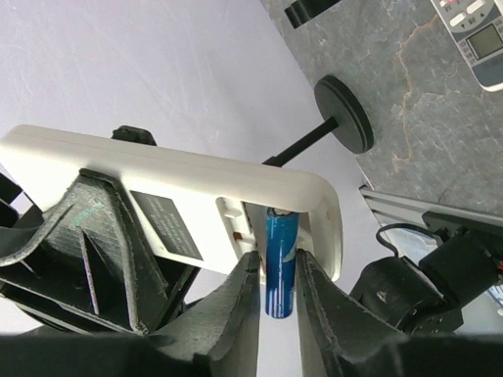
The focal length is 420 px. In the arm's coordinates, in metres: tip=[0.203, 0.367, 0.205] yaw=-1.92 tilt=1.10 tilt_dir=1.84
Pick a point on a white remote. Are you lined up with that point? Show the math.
White remote: pixel (481, 4)
Going straight down, the gripper lands: right of the image
Offset right in the image ≈ -0.060 m
Offset up in the image ≈ -0.068 m
Image right, in the arm's axes = (cos(yaw), sin(yaw)) = (cos(-1.92), sin(-1.92)) = (-0.342, -0.940)
Image up, in the arm's axes = (-sin(yaw), cos(yaw)) = (0.940, -0.342)
Move = offset right · image right + offset up · image up = -0.060 · (-0.342, -0.940) + (-0.068) · (0.940, -0.342) = (-0.043, 0.080) m
Target = tip + move = (0.203, 0.367) + (-0.043, 0.080) = (0.160, 0.447) m
Distance to move = √((-0.043)² + 0.080²) = 0.091 m
Lined up (within 0.02 m)? 0.091 ≥ 0.02, so no
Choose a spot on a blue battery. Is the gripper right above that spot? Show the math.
Blue battery: pixel (283, 219)
Going straight down, the gripper lands: right of the image
Offset right in the image ≈ -0.008 m
Offset up in the image ≈ 0.028 m
Image right, in the arm's axes = (cos(yaw), sin(yaw)) = (cos(-1.92), sin(-1.92)) = (-0.342, -0.940)
Image up, in the arm's axes = (-sin(yaw), cos(yaw)) = (0.940, -0.342)
Move = offset right · image right + offset up · image up = -0.008 · (-0.342, -0.940) + 0.028 · (0.940, -0.342) = (0.029, -0.002) m
Target = tip + move = (0.203, 0.367) + (0.029, -0.002) = (0.232, 0.365) m
Distance to move = √(0.029² + (-0.002)²) = 0.029 m
Lined up (within 0.02 m)? 0.029 ≥ 0.02, so no
